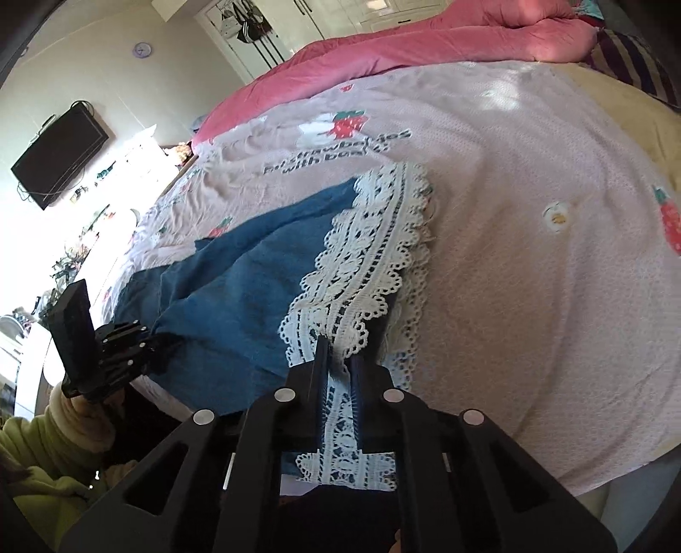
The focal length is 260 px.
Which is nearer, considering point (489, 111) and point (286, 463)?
point (286, 463)

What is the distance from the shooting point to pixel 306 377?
0.298 ft

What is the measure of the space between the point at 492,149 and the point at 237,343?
297mm

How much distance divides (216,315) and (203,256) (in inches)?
3.89

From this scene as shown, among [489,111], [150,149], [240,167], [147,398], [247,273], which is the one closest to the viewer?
[247,273]

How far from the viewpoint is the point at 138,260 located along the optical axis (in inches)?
21.04

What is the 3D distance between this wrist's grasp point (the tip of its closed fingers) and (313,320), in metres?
0.02

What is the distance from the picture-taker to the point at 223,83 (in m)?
2.36

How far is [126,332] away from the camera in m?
0.24

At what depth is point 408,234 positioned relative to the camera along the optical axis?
16.1 centimetres

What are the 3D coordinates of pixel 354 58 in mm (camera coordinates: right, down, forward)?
(45, -595, 514)

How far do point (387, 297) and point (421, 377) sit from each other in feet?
0.17

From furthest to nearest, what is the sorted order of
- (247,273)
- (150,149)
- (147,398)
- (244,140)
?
(150,149) > (244,140) > (147,398) > (247,273)

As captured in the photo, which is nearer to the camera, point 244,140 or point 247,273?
point 247,273

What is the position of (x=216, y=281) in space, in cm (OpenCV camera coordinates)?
(-11.7, 0.2, 23.4)

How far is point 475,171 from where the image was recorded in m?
0.20

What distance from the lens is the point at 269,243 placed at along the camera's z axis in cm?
22.3

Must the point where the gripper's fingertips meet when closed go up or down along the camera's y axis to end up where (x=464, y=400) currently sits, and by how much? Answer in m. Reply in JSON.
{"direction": "down", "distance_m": 0.029}

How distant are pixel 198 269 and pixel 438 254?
25.1 centimetres

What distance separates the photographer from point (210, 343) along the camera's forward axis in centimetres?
22.0

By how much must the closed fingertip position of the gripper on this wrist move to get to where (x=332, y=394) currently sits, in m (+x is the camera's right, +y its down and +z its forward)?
(-0.005, 0.031, 0.015)

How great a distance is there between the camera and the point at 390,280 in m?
0.14

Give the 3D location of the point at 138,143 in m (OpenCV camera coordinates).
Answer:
(-1.425, -0.978, 1.265)

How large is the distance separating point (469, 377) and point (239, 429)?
11.8 cm

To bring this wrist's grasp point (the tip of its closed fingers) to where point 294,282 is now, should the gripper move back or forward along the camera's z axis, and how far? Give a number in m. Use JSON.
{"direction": "forward", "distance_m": 0.063}

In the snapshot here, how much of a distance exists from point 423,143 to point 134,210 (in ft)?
5.98

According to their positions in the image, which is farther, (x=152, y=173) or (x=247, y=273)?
(x=152, y=173)
